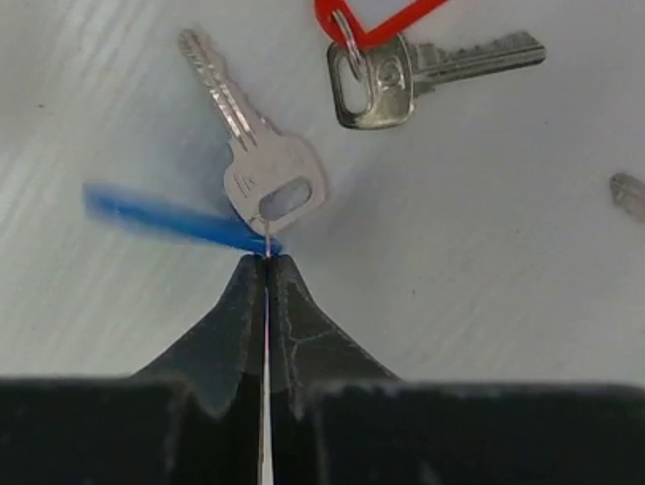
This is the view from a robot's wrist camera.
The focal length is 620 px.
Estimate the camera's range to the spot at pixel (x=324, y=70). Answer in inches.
5.8 in

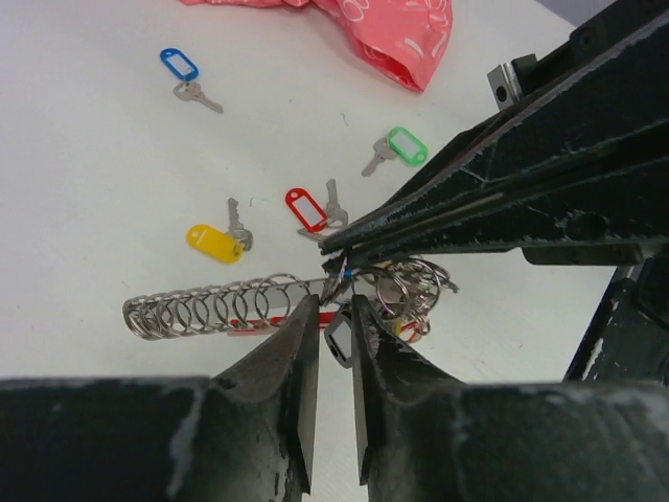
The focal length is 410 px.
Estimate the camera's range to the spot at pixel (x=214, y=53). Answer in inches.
16.7 in

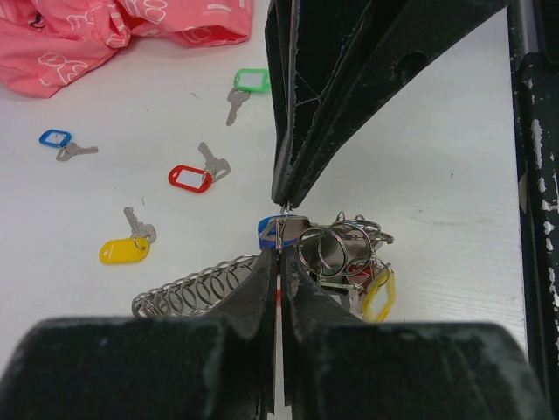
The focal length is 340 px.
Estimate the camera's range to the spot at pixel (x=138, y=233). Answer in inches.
11.7 in

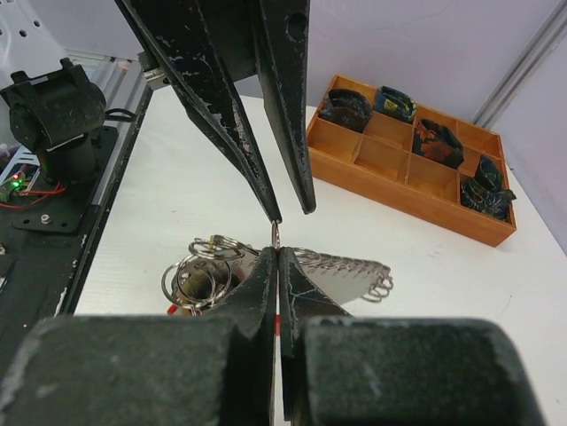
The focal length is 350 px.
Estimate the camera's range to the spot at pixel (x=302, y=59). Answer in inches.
5.0 in

